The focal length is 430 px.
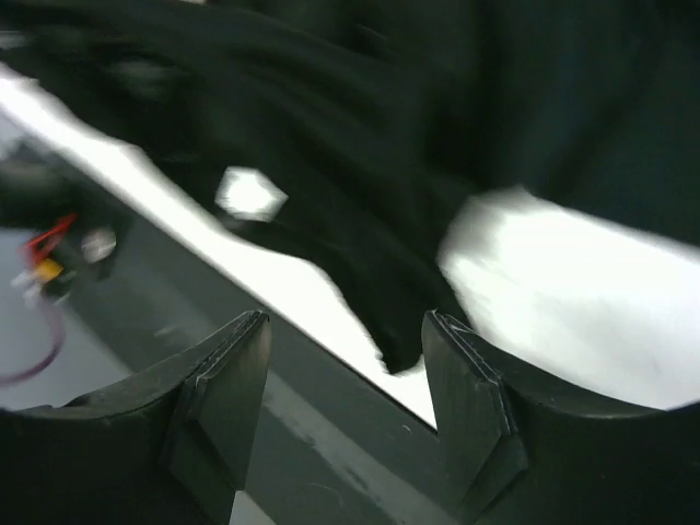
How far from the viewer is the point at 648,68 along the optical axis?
0.189m

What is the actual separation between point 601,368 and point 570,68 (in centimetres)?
14.4

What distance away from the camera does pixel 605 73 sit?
0.631ft

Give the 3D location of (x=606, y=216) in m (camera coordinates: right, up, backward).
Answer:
(0.124, 0.022, -0.205)

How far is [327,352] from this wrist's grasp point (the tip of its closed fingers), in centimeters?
14.3

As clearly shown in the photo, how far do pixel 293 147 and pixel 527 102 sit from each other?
115 millimetres

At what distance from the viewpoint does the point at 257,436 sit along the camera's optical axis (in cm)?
31.3

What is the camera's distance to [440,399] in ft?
0.404

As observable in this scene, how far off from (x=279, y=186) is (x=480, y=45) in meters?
0.118

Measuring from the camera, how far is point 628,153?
0.195 meters

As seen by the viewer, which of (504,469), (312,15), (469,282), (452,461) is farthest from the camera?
(469,282)

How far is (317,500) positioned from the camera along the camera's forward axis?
0.288 m

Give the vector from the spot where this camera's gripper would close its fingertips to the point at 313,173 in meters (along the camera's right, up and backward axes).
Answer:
(-0.012, 0.058, -0.043)

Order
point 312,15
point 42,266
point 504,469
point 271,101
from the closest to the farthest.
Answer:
point 504,469 < point 271,101 < point 312,15 < point 42,266

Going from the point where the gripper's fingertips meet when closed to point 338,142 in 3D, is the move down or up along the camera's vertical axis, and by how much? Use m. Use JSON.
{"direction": "up", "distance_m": 0.070}

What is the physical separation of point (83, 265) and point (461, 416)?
1.372ft

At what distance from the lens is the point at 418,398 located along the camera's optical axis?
0.255 m

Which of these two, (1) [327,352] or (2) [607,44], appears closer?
(2) [607,44]

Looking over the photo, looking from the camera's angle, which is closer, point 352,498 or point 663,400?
point 663,400

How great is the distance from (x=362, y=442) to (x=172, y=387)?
0.219 metres

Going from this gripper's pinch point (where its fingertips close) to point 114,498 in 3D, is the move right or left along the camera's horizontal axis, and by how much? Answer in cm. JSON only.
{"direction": "left", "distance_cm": 2.7}

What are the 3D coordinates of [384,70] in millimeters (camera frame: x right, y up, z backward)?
(15, 79, -178)

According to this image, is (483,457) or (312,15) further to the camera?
(312,15)

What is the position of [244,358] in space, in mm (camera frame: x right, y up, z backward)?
(-26, -24, -108)

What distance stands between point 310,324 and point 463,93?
0.561 ft

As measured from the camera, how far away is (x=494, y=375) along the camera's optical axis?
0.088m

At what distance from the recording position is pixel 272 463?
306 millimetres
